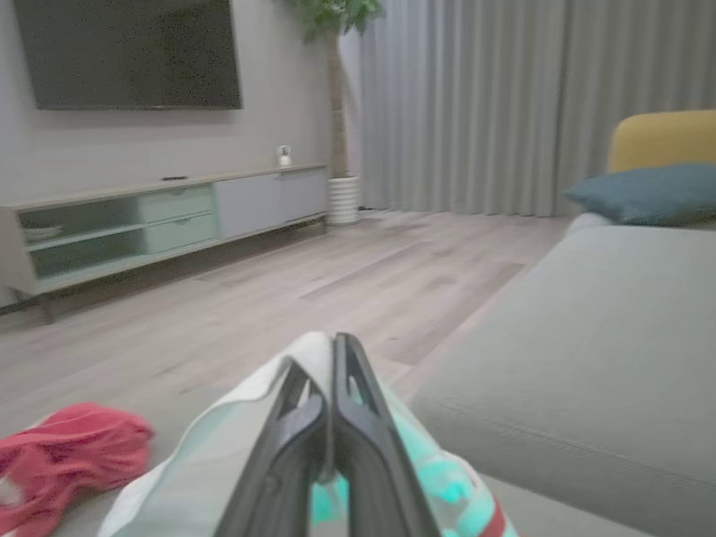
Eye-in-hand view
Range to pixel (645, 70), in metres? 3.021 m.
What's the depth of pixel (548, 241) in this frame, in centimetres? 269.1 cm.
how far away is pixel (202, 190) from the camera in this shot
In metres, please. 2.356 m.
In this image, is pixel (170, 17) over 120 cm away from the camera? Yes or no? Yes.
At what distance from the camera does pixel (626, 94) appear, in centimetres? 310.7 cm.
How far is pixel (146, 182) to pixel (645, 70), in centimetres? 313.3 cm.
